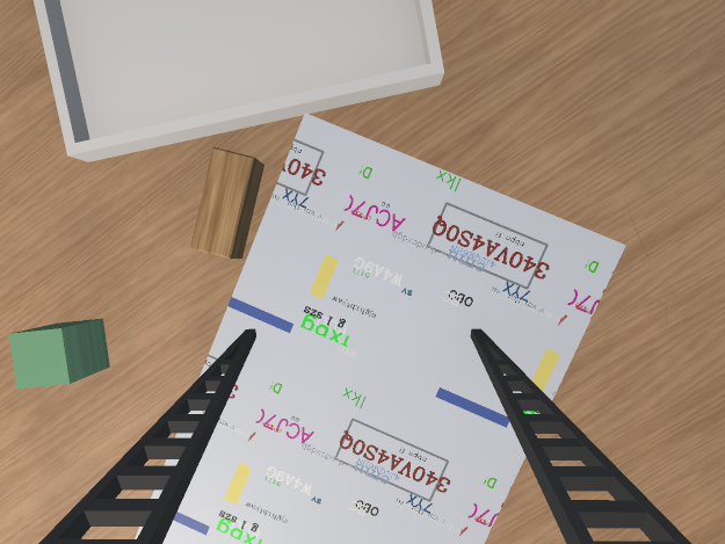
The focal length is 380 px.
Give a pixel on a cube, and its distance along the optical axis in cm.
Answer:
[58,353], 20.0 cm

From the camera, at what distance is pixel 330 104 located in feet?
0.69

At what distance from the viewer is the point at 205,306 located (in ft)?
0.74

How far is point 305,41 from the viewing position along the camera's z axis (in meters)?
0.21

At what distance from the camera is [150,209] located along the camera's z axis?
0.22m

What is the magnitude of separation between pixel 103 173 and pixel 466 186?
0.681ft

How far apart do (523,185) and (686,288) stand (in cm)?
10.5

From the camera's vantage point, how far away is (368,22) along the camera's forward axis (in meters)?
0.21

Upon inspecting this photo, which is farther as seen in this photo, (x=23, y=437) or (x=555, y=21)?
(x=23, y=437)

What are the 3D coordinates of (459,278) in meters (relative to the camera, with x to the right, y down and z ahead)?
(0.047, 0.003, 0.185)

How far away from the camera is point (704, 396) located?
21.3 cm

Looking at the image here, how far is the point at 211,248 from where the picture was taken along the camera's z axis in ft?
0.67

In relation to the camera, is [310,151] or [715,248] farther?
[715,248]

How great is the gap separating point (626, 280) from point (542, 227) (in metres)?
0.07

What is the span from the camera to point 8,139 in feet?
0.74

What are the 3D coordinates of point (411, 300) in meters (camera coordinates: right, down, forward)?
(0.024, 0.014, 0.187)

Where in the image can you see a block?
(227, 203)

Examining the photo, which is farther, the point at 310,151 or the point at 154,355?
the point at 154,355

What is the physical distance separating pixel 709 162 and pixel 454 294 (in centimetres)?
15.9

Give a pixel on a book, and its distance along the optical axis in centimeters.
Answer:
(383,354), 18.9 centimeters
